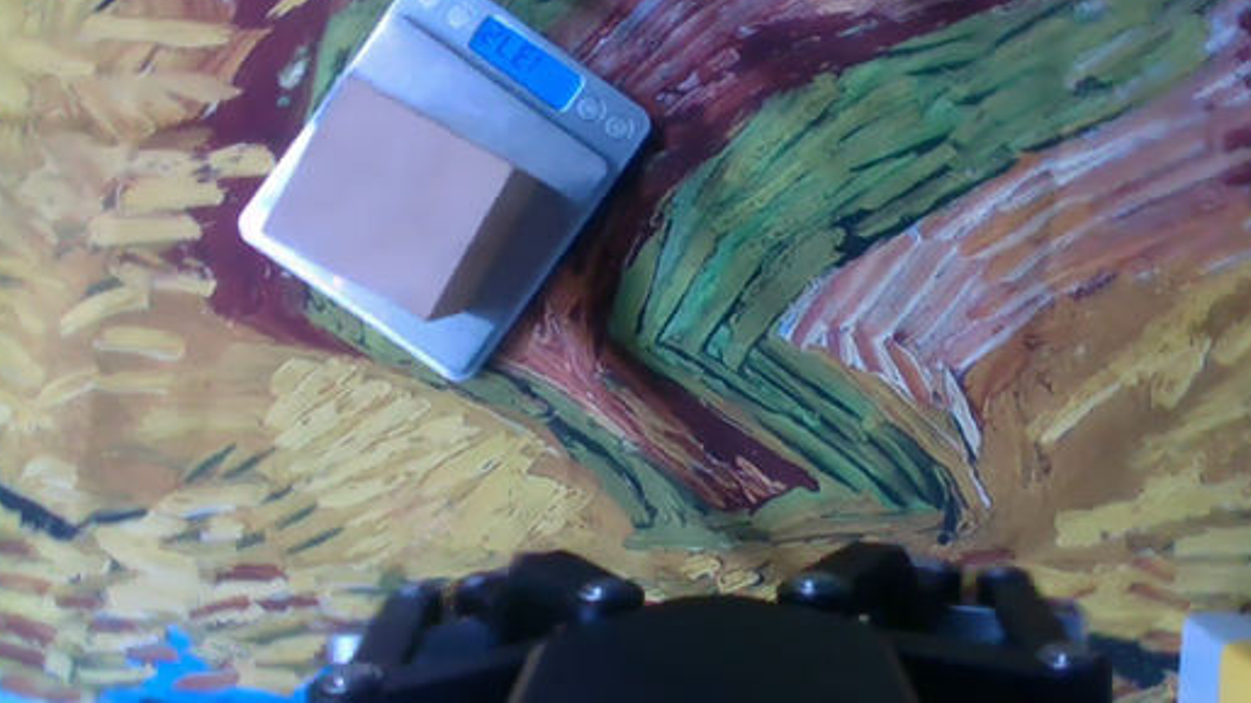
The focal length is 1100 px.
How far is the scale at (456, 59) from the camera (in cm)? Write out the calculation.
Actual size ≈ 12.4 cm
Edge pixels: (349, 308), (541, 39)
Size in pixels = √((541 − 349)² + (308 − 39)²) = 330 px
Depth = focal length × actual size / size in pixels = 1100 × 12.4 / 330 = 41.3 cm
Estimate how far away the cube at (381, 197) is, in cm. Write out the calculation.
Actual size ≈ 7.1 cm
Edge pixels: (302, 153), (494, 259)
Size in pixels = √((494 − 302)² + (259 − 153)²) = 219 px
Depth = focal length × actual size / size in pixels = 1100 × 7.1 / 219 = 35.7 cm
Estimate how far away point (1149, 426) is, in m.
0.425
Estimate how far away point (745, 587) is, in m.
0.422
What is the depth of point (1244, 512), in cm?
42.5
